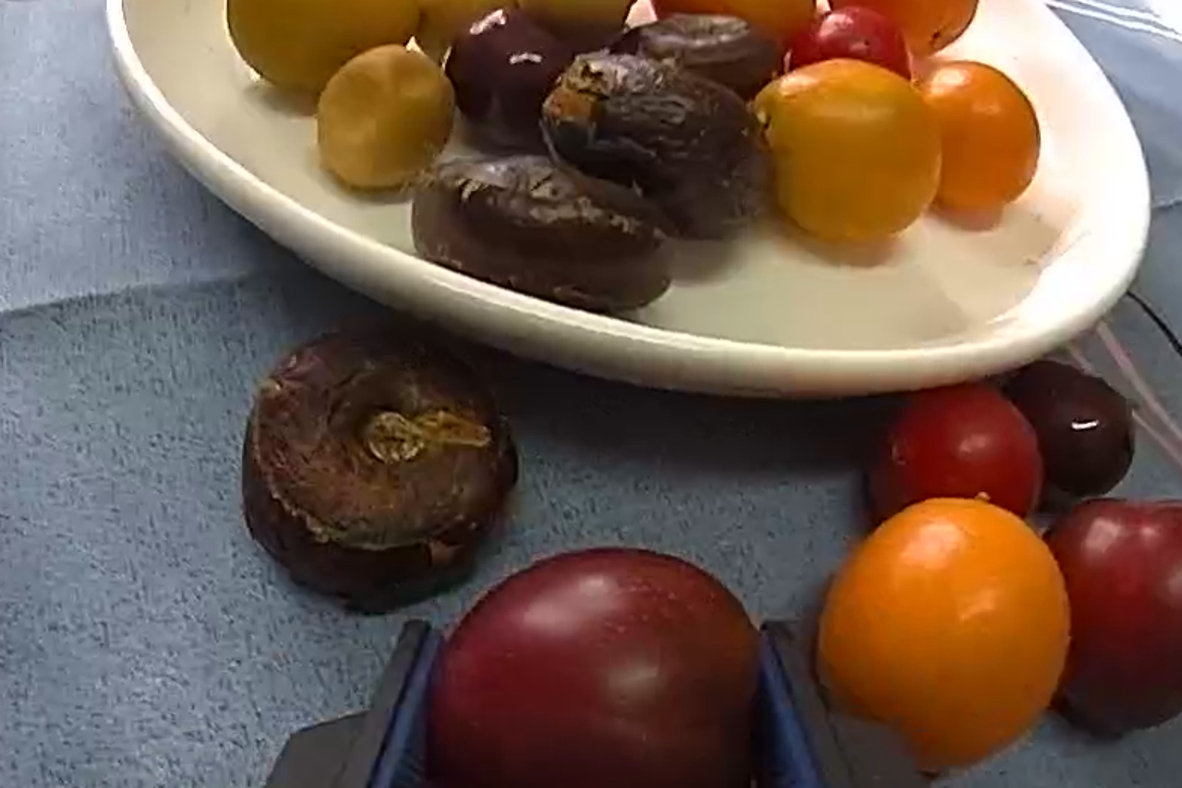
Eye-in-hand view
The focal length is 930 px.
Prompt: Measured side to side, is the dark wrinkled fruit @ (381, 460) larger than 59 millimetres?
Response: no

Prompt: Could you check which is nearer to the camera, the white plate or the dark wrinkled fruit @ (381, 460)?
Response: dark wrinkled fruit

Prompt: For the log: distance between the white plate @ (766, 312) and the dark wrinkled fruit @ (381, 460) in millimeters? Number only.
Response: 83

